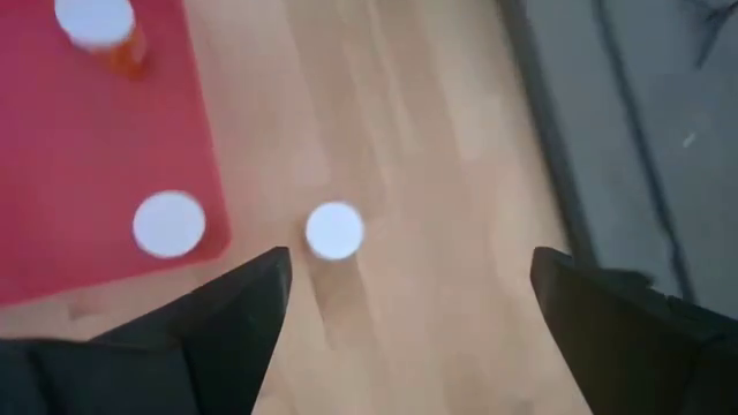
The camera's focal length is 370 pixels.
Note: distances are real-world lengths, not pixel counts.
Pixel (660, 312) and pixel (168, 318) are 8.8cm apart.
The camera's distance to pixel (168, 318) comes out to 6.3cm.
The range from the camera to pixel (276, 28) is 35.5cm.
